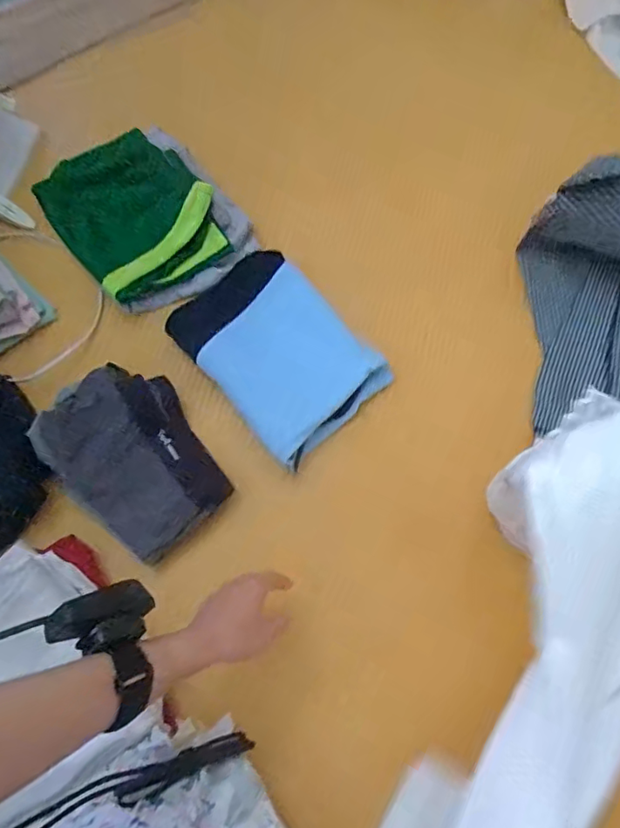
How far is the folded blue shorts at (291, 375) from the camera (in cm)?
72.3
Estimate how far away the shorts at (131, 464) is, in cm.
67.2
